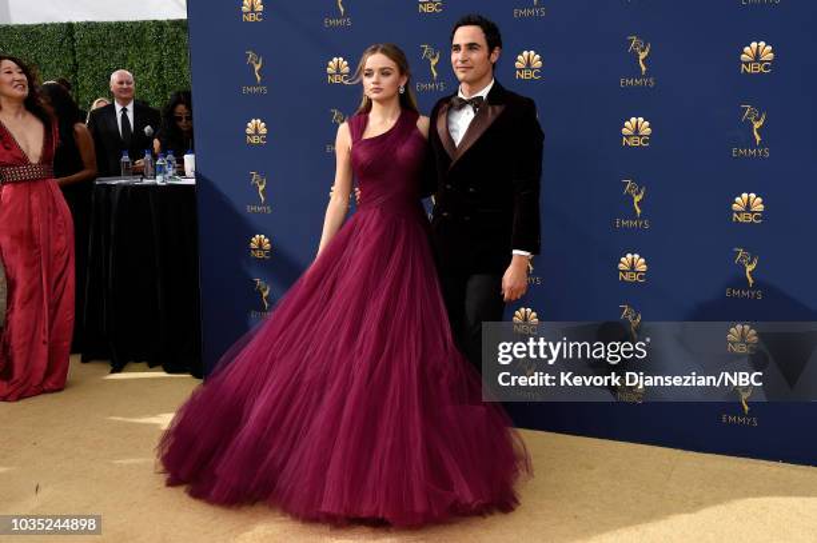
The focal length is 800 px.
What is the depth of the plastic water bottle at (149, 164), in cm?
572.3
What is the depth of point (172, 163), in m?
5.63
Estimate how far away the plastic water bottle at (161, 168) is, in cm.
544.9
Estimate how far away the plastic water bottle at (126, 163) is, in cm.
605.9
